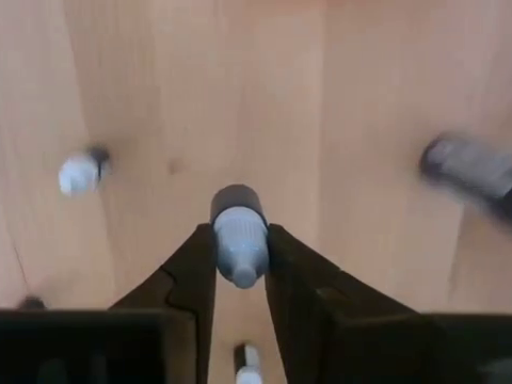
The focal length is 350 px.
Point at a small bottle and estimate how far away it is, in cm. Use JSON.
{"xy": [500, 180], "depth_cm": 15.2}
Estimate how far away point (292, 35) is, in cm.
18.8
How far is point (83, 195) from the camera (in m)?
0.224
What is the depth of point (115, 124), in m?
0.207
